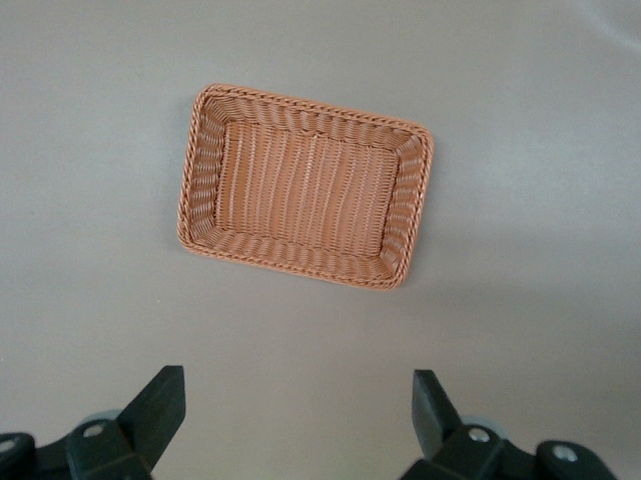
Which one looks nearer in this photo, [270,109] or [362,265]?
[270,109]

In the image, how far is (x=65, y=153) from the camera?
2.002 ft

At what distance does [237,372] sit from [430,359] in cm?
32.5

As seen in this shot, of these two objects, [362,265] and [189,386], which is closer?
[362,265]

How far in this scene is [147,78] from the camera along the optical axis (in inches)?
23.37

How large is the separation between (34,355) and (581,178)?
3.112ft

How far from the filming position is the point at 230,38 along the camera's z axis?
1.917 feet

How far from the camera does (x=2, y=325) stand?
65.0 centimetres

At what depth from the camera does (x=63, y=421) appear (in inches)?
26.48

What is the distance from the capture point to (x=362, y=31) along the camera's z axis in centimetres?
58.1

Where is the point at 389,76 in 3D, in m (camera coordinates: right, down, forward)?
(0.100, -0.256, 0.590)

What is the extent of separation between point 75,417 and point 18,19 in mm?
649

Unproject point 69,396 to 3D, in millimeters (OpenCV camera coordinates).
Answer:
(-440, 264, 666)

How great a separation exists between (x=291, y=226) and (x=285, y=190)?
58 millimetres

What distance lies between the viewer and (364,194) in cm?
61.4

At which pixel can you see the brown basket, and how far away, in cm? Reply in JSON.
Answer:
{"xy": [309, 108], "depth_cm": 54.3}

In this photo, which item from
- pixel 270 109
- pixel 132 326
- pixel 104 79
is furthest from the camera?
pixel 132 326

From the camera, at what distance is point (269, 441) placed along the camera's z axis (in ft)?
2.208
